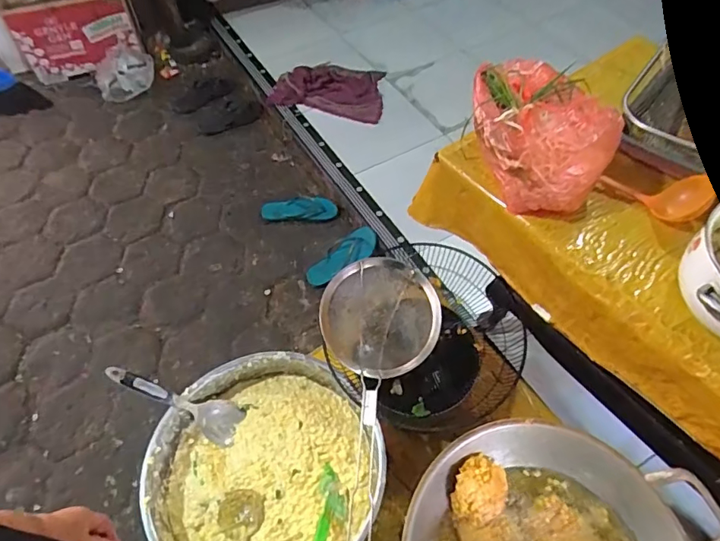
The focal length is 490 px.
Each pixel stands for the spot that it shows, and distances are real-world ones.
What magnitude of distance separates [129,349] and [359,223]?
0.812m

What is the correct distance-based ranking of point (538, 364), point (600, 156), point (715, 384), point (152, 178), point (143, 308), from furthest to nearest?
point (152, 178), point (143, 308), point (538, 364), point (600, 156), point (715, 384)

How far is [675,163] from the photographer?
2.709 feet

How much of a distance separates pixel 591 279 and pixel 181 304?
3.910 feet

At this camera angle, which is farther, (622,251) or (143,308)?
(143,308)

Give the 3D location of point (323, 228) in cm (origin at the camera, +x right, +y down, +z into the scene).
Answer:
(-12.4, -14.4, 167.7)

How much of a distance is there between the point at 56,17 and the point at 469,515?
2.239m

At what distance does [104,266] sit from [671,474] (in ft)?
5.128

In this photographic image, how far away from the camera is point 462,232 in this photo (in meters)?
0.949

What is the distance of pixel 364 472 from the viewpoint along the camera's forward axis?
0.827 metres

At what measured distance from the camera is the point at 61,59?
202.1cm

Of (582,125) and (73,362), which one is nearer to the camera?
(582,125)

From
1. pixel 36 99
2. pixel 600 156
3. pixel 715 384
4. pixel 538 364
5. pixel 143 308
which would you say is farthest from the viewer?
pixel 36 99

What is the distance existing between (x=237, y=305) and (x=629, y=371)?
42.93 inches

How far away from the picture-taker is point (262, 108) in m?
1.987

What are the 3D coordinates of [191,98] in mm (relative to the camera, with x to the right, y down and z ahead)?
(-704, -720, 2050)

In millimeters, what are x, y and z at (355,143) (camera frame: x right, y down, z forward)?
(-15, -463, 1783)

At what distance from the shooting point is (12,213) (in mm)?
1706

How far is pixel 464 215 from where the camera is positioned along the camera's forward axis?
35.78 inches

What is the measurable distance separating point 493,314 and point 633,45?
69.3 cm

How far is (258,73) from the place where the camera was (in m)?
2.005

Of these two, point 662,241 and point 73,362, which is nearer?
point 662,241

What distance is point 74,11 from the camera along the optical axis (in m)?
1.891
